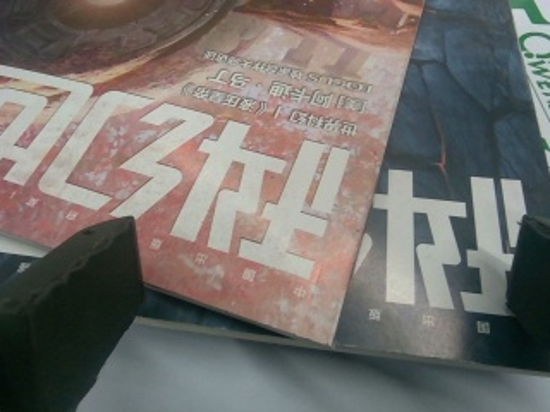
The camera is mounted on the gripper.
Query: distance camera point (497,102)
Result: 12.1 cm.
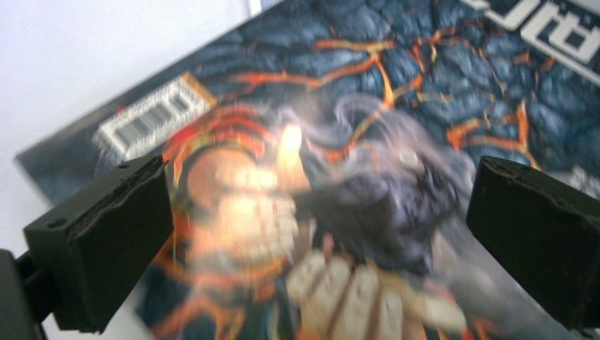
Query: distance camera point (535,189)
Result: 6.5 cm.
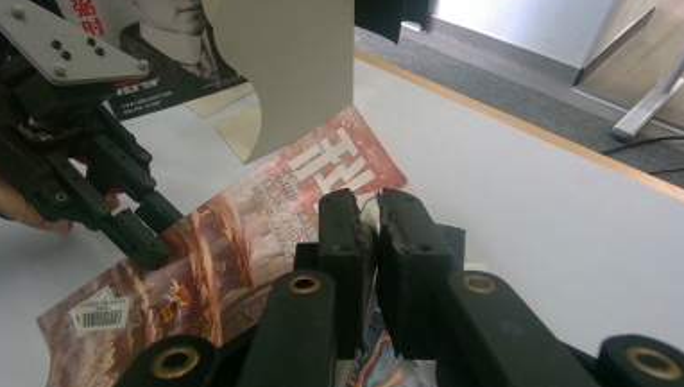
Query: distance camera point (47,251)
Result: 32.1 cm.
